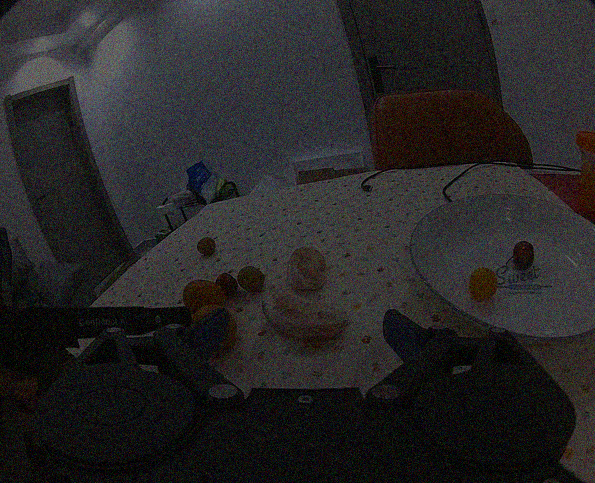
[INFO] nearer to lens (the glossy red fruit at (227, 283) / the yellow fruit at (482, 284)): The yellow fruit.
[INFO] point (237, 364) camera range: 20.1 cm.
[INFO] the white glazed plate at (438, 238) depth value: 24.2 cm.
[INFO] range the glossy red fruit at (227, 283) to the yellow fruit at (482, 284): 23.9 cm.
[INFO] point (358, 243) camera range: 31.5 cm.
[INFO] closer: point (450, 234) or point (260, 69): Point (450, 234).
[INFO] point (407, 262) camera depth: 26.3 cm.
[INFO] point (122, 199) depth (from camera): 234.8 cm.
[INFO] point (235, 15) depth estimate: 132.1 cm.
